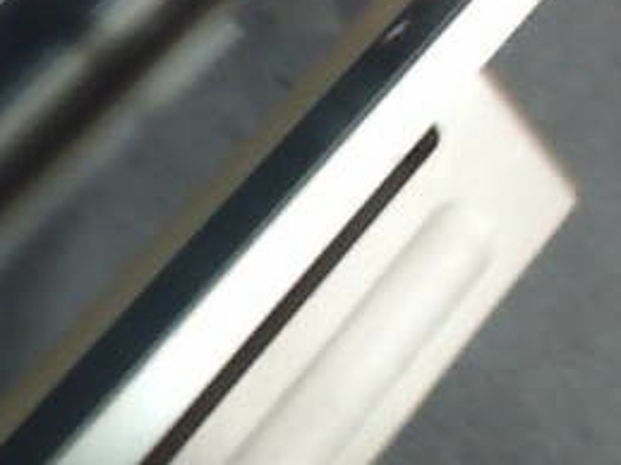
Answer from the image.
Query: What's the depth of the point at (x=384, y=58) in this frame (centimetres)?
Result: 11.8 cm
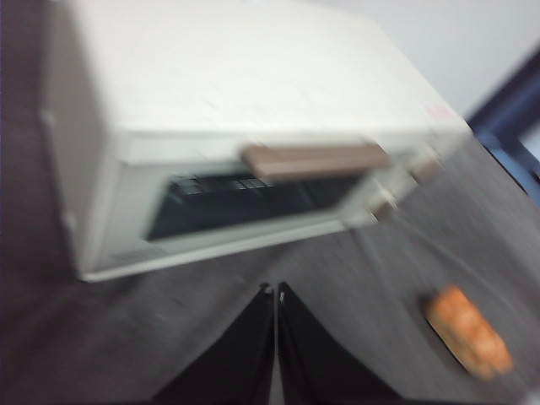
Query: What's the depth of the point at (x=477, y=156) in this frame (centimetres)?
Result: 89.0 cm
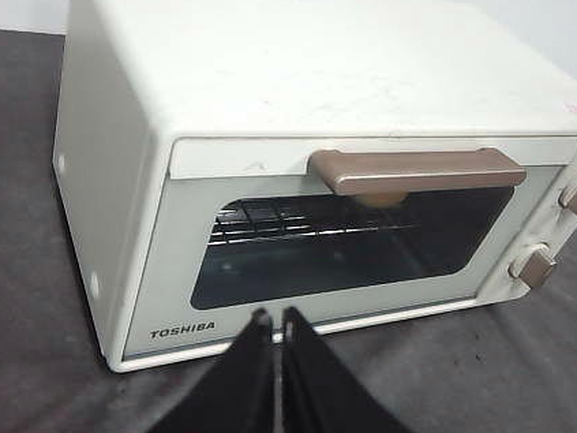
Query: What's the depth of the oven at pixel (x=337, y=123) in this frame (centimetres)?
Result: 31.3 cm
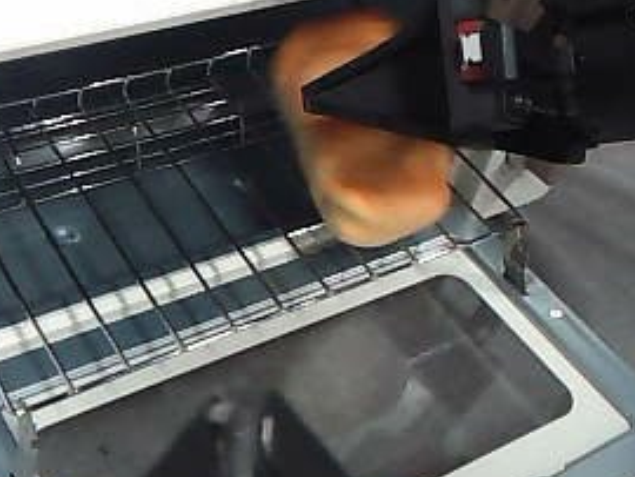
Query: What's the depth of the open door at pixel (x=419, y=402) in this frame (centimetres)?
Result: 50.7 cm
